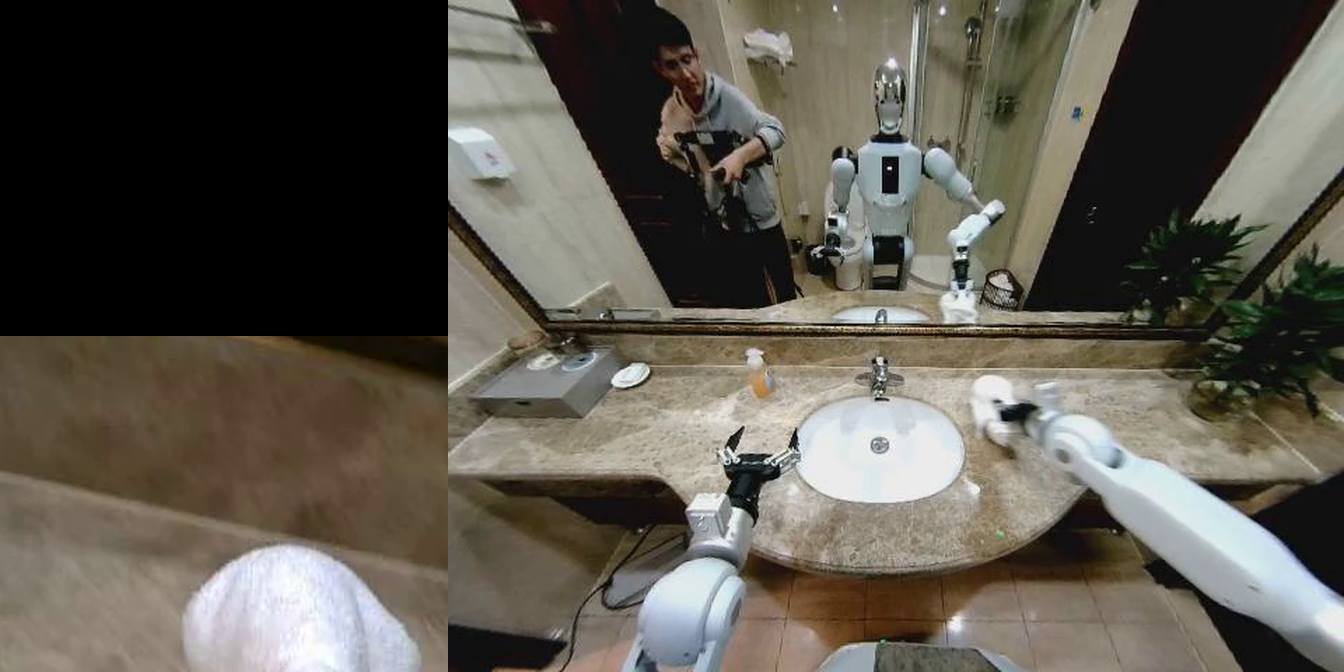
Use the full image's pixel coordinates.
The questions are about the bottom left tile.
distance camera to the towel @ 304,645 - 19.6 cm
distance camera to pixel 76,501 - 43.9 cm
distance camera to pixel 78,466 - 43.0 cm
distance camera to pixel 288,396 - 36.9 cm
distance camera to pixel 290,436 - 38.0 cm
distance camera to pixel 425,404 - 35.0 cm
